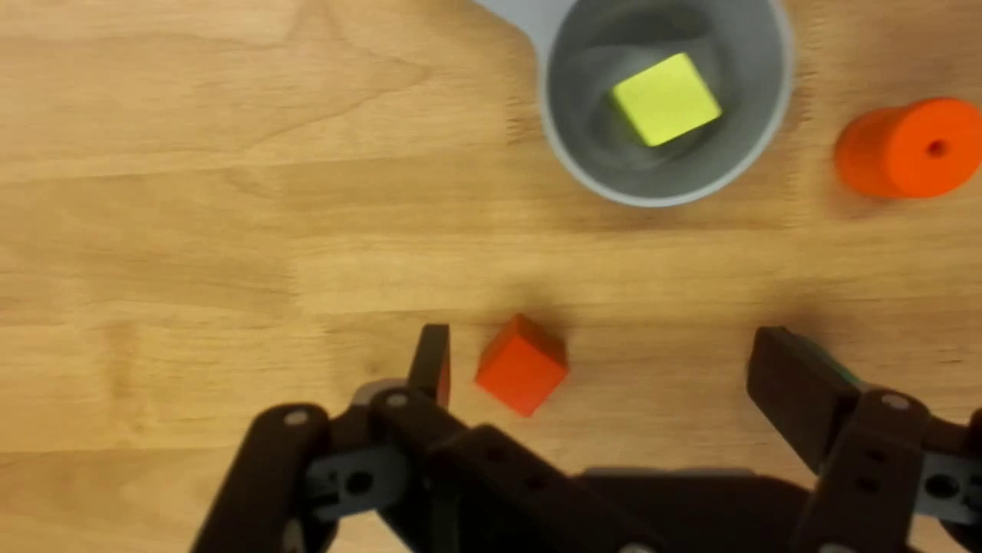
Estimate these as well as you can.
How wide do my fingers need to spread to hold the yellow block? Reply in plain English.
Looks like 3.1 cm.
